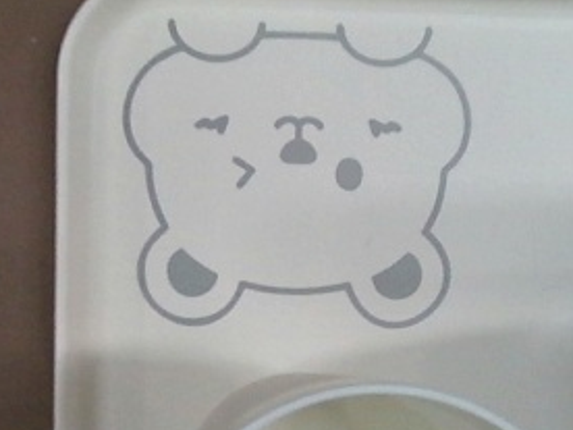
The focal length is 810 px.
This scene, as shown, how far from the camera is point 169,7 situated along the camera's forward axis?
0.238m

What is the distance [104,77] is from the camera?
23.6 cm

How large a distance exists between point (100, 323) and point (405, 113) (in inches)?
4.36

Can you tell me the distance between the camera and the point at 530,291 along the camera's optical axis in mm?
252

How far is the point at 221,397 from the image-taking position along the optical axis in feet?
0.784

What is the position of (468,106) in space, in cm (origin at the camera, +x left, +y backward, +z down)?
(-5.4, -25.0, -3.2)

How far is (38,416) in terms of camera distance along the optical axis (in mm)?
235

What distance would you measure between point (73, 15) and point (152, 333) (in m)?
0.098

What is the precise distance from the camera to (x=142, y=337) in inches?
9.31

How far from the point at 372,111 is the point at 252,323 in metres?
0.073

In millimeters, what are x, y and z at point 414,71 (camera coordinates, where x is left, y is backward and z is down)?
(-38, -248, -43)

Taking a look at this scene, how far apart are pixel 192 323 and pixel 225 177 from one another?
4.4 cm

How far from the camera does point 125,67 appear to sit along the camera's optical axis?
0.237 metres

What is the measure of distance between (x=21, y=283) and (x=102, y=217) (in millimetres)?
32

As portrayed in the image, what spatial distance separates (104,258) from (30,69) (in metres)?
0.061

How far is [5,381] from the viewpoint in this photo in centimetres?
23.4

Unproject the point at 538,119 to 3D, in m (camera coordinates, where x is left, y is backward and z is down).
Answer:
(-0.076, -0.253, -0.028)

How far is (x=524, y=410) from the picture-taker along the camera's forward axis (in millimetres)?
251
